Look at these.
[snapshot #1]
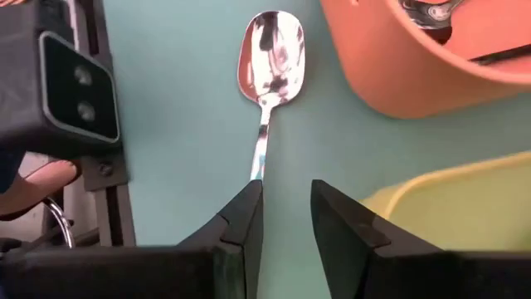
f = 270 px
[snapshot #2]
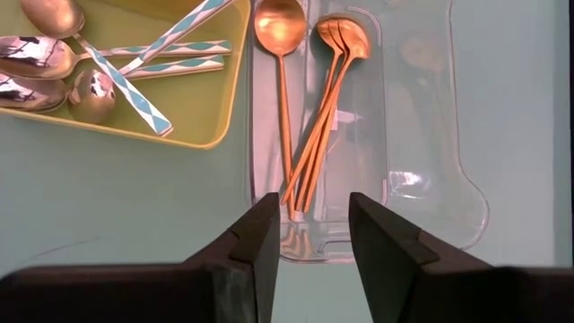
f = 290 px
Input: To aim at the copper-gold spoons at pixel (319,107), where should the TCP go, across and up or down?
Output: Right 2.4 cm, up 0.4 cm.
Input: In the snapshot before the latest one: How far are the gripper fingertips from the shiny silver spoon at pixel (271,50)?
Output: ~7.8 cm.
